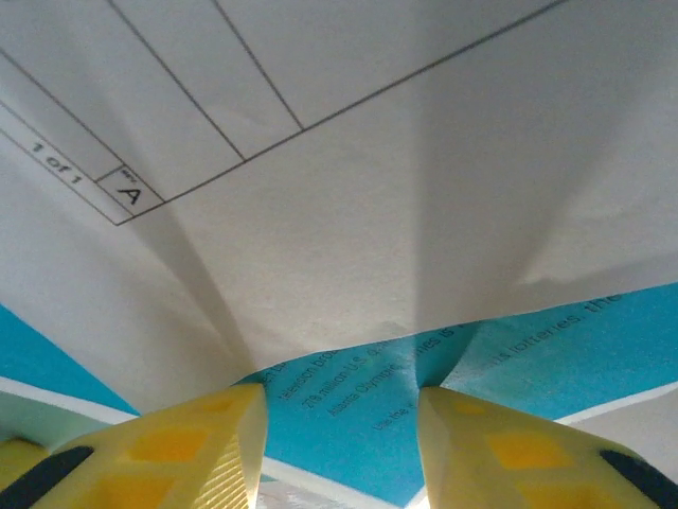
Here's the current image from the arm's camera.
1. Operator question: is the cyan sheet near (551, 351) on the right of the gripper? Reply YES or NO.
YES
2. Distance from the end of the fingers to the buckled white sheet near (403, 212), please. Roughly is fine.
5cm
